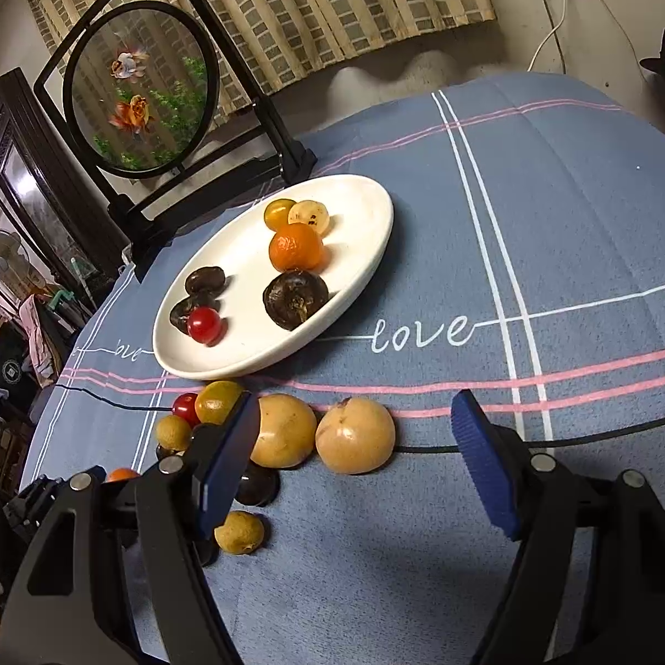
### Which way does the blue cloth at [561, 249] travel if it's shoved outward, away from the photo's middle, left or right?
right

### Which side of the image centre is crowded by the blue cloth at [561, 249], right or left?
right

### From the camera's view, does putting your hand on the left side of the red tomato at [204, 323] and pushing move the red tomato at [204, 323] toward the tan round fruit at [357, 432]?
yes

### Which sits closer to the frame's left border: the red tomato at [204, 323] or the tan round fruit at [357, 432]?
the red tomato

